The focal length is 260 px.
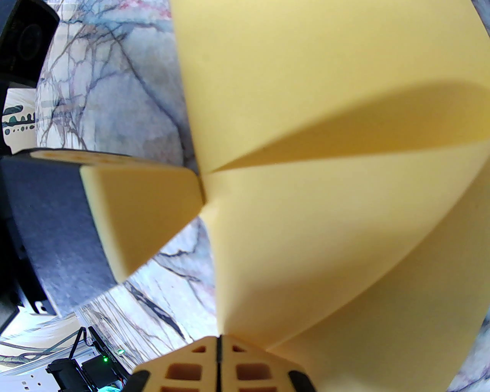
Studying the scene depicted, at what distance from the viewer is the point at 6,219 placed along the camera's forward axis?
6.4 cm

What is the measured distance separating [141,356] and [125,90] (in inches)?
10.01

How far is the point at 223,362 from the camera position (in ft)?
0.209

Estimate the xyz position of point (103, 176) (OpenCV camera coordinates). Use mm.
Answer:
(-31, -6, 62)

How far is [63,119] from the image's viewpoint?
0.213 m

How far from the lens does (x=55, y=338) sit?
558mm

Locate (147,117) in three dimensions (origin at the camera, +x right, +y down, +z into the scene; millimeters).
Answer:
(-33, -36, 107)

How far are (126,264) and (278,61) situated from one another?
71 millimetres

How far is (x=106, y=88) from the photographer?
130mm

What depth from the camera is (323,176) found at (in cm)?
6.1

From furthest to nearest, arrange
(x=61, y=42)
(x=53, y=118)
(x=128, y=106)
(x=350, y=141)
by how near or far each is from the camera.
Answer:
(x=53, y=118), (x=61, y=42), (x=128, y=106), (x=350, y=141)

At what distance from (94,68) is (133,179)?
0.125 m

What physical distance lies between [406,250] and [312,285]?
31 millimetres

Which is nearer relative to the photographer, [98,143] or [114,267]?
[114,267]

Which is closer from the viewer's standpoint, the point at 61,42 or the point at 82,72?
the point at 82,72

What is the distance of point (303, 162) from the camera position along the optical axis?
64mm

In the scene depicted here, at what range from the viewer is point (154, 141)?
0.107 m
